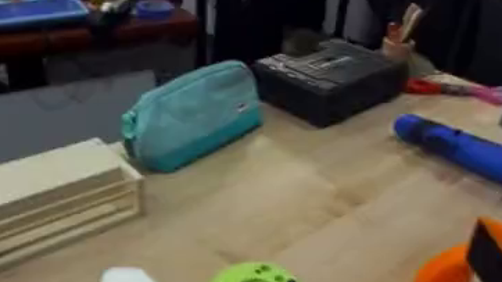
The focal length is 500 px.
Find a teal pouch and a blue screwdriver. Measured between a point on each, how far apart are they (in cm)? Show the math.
Teal pouch: at (193, 113), depth ≈ 66.2 cm
Blue screwdriver: at (501, 164), depth ≈ 64.5 cm
Offset in the image plane ≈ 40.1 cm
Depth offset = 66.2 - 64.5 = 1.7 cm
Total distance = √(offset in the image plane² + depth offset²) = √(40.1² + 1.7²) = 40.1 cm
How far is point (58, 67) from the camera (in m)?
1.551
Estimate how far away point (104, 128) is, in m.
1.579
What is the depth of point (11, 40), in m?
1.343
